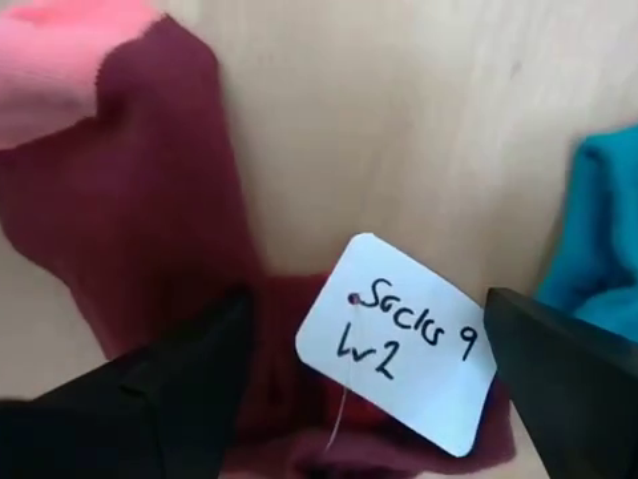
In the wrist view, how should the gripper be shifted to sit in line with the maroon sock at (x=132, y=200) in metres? left 0.058 m, up 0.028 m
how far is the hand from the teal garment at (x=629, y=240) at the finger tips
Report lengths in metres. 0.064 m
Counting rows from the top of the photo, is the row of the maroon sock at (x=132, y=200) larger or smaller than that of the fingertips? smaller
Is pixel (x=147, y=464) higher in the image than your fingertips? no
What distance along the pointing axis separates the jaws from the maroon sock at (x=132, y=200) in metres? 0.005 m
